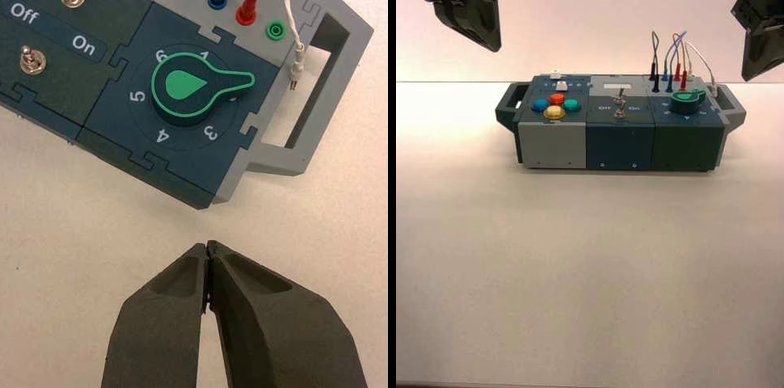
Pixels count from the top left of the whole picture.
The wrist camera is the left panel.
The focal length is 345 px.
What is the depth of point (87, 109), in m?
0.229
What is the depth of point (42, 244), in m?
0.309
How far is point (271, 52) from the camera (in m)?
0.236
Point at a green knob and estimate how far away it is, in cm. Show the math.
Position in the image: (191, 88)
Opposite edges: (178, 52), (214, 106)
Apparent size = sqrt((214 - 178)**2 + (106 - 52)**2) = 65 px
Actual size ~ 4.0 cm
Distance from the camera = focal length * actual size / apparent size = 345 * 4.0 / 65 = 21.2 cm
